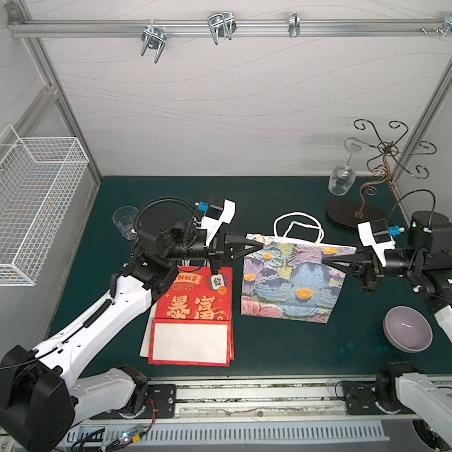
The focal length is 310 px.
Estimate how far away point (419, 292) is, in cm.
52.7
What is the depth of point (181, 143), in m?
1.166
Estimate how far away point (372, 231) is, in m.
0.528
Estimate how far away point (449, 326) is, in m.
0.485
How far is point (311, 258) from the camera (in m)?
0.618
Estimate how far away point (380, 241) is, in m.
0.531
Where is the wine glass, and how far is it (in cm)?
(341, 178), 96.6 cm
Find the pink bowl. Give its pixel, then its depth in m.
(406, 329), 0.846 m
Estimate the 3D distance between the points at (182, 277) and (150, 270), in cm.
37.0
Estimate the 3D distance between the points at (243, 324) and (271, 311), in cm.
16.3
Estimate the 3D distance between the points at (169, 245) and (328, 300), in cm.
37.3
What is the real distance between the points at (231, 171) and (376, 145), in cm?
55.5
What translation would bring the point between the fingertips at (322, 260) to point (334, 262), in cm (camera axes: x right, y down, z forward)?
1.9, 0.1, -1.2
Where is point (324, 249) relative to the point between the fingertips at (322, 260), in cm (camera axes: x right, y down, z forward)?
-0.5, -2.6, -3.0
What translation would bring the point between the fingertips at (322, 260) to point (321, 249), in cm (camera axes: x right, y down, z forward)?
-1.1, -2.6, -3.0
